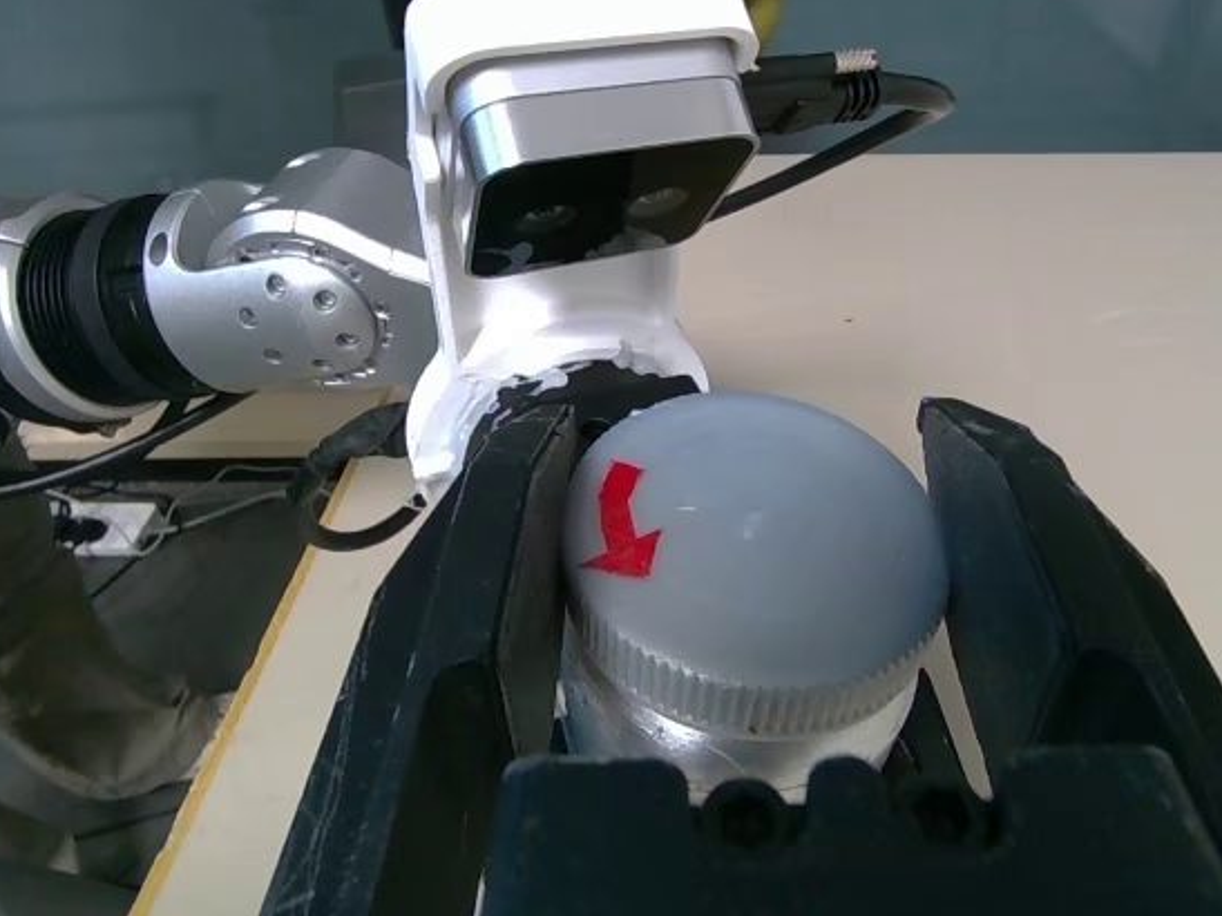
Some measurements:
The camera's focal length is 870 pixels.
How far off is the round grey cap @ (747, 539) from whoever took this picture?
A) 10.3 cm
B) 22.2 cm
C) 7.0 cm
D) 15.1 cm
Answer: A
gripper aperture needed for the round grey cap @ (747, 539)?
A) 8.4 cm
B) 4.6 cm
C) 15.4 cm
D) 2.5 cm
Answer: B
